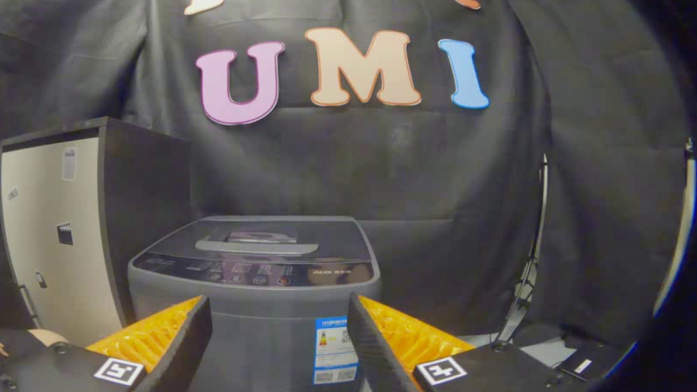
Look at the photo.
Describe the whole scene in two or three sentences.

A dark grey top-loading washing machine stands in front of a black fabric backdrop, with a cabinet to its left. Colourful letters hang on the backdrop above it. Two gripper fingers with orange-yellow ribbed inner parts reach in from the bottom of the view.

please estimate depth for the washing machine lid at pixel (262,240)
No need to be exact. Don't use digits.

eighteen inches

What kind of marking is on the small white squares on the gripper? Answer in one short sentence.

They carry black-and-white square marker patterns.

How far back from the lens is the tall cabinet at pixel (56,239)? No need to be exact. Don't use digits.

ten inches

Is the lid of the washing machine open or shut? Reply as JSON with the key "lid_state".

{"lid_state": "shut"}

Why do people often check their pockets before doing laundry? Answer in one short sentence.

They want to avoid washing things like tissues, coins or keys by mistake.

